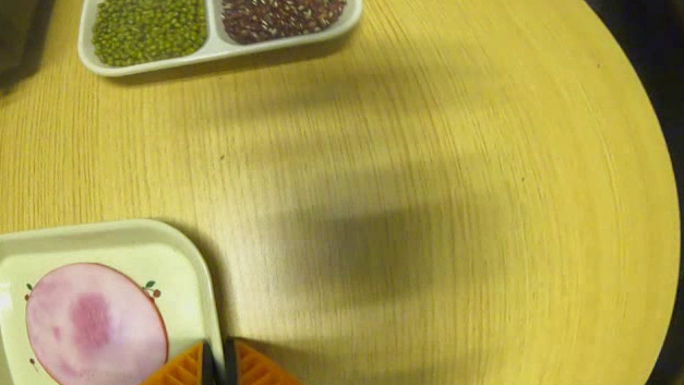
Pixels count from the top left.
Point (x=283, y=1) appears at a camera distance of 0.15 m.
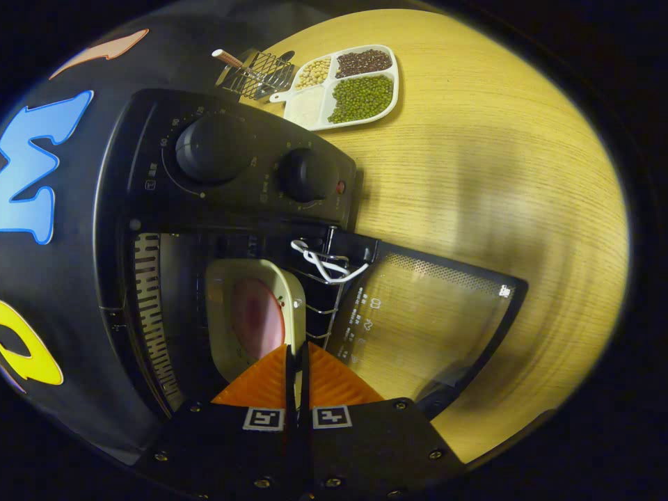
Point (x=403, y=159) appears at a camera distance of 0.17 m.
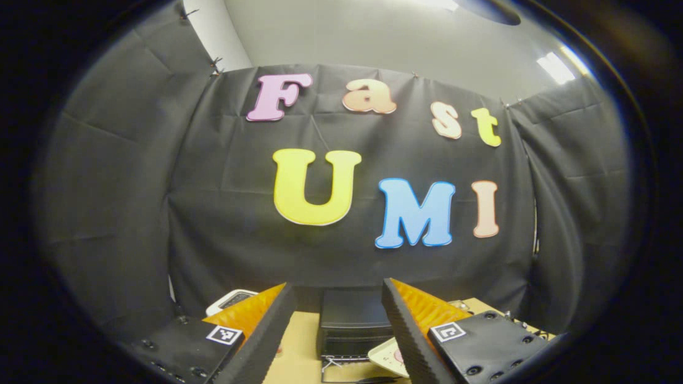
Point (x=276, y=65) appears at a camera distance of 0.86 m.
